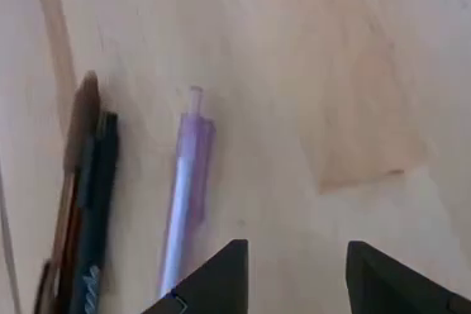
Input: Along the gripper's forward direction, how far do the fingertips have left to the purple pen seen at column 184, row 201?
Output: 57 millimetres.
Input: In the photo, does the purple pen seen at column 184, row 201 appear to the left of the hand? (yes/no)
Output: Yes.
